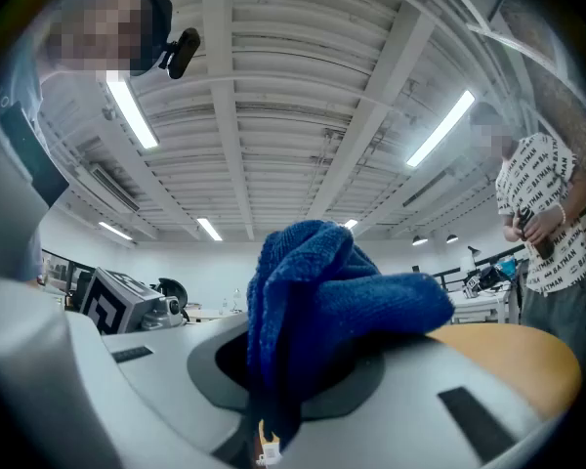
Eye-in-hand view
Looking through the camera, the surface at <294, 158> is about 2.1 m away.
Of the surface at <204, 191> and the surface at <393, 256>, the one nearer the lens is the surface at <204, 191>.
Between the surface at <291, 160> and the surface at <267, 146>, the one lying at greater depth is the surface at <291, 160>.
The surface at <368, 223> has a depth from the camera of 3.9 m.
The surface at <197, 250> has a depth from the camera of 3.7 m.
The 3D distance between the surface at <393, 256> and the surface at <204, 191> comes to 5.5 m.
